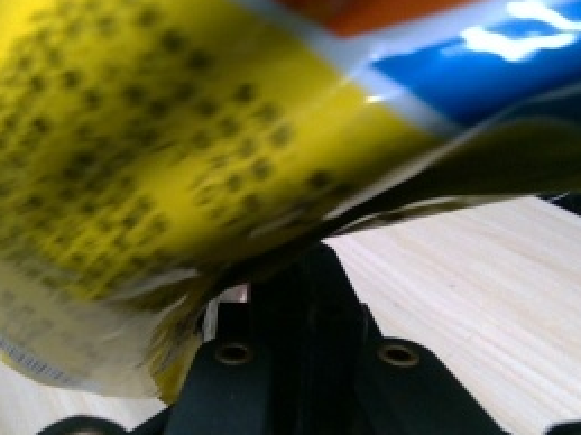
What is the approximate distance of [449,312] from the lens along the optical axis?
0.332 metres

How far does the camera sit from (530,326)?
334 mm

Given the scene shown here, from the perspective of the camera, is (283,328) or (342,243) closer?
(283,328)

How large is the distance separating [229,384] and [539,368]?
290mm

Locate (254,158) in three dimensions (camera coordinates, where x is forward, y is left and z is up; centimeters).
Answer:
(5.9, 0.4, 0.7)

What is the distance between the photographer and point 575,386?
0.959 feet

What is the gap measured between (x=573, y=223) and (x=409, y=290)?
0.715 ft

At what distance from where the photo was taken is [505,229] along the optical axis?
443 millimetres

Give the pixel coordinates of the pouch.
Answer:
[133,160]

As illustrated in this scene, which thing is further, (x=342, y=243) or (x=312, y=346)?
(x=342, y=243)

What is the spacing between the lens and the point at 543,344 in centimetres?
32.1

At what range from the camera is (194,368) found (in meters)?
0.067

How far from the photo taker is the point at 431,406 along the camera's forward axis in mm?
62

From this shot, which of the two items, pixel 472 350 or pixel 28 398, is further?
pixel 472 350

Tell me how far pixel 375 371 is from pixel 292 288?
0.079ft

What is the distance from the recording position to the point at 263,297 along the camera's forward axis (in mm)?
85

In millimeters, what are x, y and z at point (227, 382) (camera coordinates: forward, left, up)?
(65, 9, -22)

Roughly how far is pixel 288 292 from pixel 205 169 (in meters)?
0.034
